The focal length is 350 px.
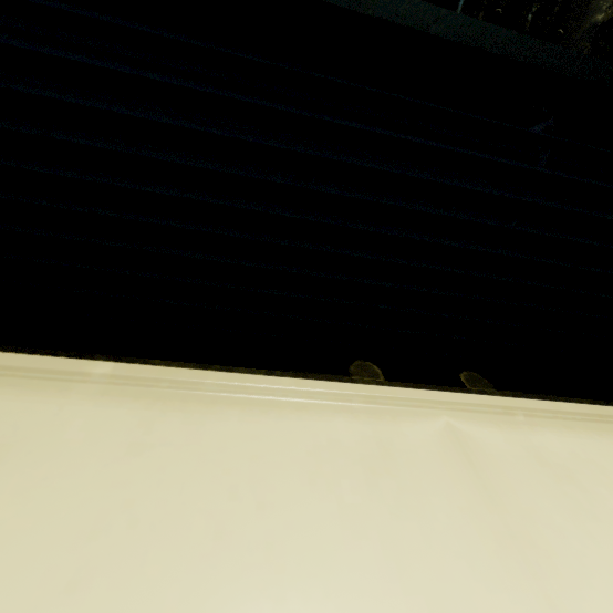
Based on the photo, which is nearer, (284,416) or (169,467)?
(169,467)

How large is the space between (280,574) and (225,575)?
3.0 inches

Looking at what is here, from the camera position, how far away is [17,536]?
0.50m

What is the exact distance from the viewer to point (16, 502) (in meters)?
0.53

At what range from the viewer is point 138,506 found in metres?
0.56

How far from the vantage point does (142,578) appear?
0.48m

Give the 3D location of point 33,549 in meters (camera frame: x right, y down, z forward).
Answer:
(-0.36, 0.32, 0.49)

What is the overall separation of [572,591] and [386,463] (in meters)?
0.33

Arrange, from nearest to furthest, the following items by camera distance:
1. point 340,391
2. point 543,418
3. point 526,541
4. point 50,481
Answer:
point 50,481 → point 526,541 → point 340,391 → point 543,418

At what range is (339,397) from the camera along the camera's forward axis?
840 mm

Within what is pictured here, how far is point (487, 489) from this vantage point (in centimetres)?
69

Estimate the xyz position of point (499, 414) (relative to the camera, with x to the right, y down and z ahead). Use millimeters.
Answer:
(504, 282, 903)

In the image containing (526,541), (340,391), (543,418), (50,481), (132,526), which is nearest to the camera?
(132,526)

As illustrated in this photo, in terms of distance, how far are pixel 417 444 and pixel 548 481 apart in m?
0.28

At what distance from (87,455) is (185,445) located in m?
0.15

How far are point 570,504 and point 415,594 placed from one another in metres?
0.42

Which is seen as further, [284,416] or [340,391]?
[340,391]

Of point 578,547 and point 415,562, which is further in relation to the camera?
point 578,547

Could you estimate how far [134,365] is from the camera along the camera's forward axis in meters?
0.80

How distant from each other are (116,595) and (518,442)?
833 mm

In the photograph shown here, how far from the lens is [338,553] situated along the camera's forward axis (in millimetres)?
543

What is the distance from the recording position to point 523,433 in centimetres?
86

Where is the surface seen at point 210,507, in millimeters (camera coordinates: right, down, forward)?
(-149, 319, 574)
